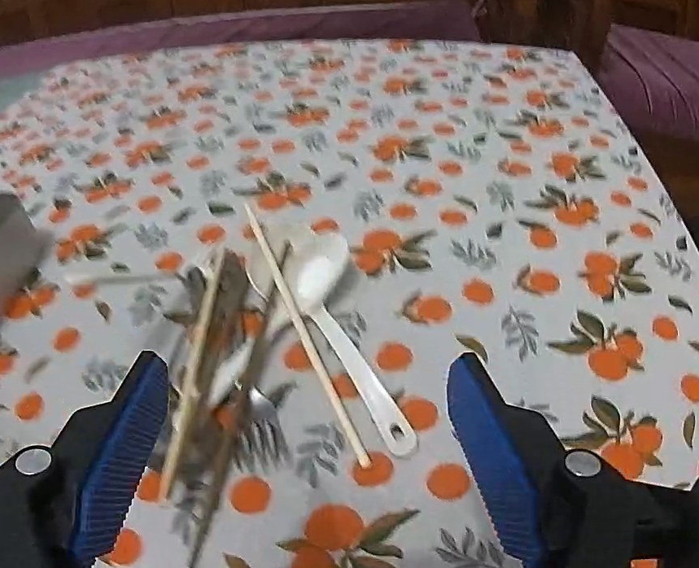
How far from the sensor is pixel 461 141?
17.94 inches

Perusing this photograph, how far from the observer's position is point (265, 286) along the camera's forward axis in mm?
335

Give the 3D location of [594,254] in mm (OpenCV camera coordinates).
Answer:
(184, -19, 344)

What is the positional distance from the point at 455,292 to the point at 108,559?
261mm

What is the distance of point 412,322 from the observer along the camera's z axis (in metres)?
0.31

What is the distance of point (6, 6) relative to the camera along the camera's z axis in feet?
4.07

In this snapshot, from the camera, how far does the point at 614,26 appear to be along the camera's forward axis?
1.03 m

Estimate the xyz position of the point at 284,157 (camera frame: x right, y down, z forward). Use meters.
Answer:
(-0.059, -0.116, 0.448)

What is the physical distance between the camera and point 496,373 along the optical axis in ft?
0.92

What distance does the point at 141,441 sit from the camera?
93mm

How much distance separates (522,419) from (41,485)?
0.09 meters

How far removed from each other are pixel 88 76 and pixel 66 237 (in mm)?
422

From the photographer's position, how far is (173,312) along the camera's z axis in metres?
0.32

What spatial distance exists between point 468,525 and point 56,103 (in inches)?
27.92

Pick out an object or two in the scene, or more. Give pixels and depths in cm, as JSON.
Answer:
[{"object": "pale chopstick", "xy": [307, 339], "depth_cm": 30.0}]

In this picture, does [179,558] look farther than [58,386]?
No

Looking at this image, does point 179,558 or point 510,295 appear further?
point 510,295

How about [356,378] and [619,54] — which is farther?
[619,54]
